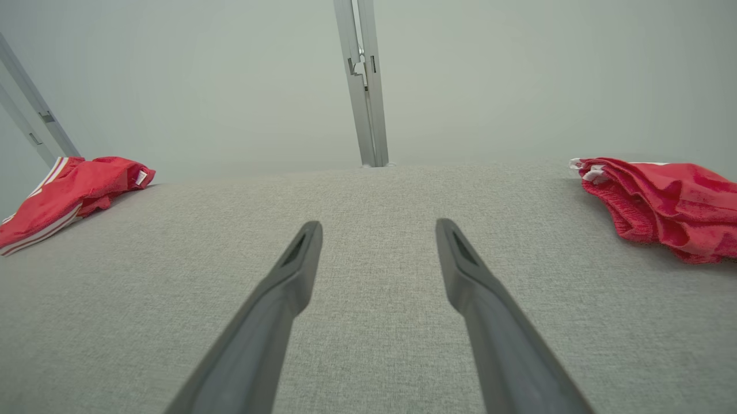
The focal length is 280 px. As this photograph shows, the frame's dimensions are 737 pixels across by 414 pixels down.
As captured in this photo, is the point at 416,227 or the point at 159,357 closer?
the point at 159,357

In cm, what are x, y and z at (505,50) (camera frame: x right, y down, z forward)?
(29.1, -32.8, 58.9)

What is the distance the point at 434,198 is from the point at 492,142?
442mm

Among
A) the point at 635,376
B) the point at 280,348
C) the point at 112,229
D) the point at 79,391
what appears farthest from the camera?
the point at 112,229

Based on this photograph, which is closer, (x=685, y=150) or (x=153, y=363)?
(x=153, y=363)

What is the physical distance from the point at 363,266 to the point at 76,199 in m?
0.49

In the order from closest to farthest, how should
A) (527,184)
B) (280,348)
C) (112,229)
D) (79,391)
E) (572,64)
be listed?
(280,348)
(79,391)
(527,184)
(112,229)
(572,64)

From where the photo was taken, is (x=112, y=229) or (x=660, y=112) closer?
(x=112, y=229)

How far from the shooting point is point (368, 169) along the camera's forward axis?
18.55 inches

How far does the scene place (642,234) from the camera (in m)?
0.23

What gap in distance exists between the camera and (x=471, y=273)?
0.08 metres

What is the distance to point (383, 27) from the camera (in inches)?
23.76

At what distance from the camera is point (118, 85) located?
769 millimetres

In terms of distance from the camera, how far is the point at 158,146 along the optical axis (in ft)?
2.82

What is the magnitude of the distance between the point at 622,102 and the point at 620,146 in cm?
10.8

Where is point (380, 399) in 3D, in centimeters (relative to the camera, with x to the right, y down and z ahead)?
(0.8, 12.2, 17.6)

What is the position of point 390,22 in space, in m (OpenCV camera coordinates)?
(0.048, -0.391, 0.596)

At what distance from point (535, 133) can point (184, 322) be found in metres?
0.76

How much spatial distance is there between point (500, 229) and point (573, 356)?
130mm

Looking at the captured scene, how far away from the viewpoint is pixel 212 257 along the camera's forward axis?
30.6 cm

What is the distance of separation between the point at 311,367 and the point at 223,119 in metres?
0.77

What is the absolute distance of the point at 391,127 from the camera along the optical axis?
0.72 metres

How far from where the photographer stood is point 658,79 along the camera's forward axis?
1.857 ft
